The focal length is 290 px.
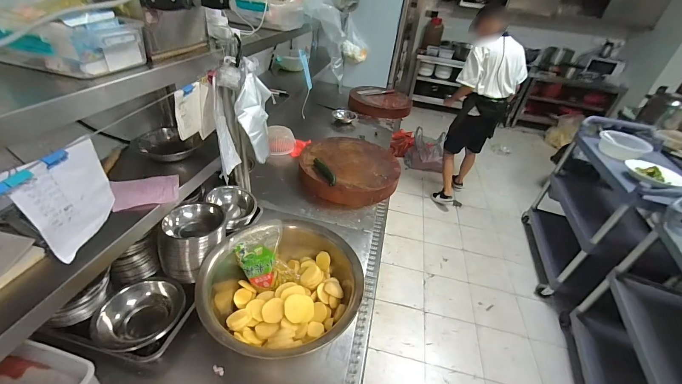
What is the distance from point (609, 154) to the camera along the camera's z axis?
195.0 centimetres

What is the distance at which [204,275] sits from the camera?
0.724 m

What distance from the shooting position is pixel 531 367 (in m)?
1.529

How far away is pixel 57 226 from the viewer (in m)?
0.496

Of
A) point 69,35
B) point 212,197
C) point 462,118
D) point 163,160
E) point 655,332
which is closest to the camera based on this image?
point 69,35

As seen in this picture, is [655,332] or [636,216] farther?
[636,216]

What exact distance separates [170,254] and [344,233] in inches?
22.74

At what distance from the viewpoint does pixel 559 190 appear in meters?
2.264

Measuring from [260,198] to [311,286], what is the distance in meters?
0.505

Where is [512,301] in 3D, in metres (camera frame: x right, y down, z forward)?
(1.108, 0.709, 1.894)

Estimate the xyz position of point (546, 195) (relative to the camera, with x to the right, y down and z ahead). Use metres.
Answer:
(1.692, 0.026, 2.413)

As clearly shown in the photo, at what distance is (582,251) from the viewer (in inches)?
67.89

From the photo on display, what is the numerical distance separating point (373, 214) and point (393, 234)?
112.5 centimetres

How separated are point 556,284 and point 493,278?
349mm

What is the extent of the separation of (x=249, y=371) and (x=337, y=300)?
0.274 meters

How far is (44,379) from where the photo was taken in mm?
640

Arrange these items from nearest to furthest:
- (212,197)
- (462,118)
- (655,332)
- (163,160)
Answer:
1. (163,160)
2. (212,197)
3. (655,332)
4. (462,118)

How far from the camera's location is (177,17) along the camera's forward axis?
2.277 feet

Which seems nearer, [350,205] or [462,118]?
[350,205]

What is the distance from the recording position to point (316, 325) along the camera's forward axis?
2.421 feet

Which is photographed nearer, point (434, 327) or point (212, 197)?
point (212, 197)

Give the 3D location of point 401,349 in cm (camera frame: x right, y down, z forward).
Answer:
(31.7, 82.7, 154.0)

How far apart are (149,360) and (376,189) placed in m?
0.917
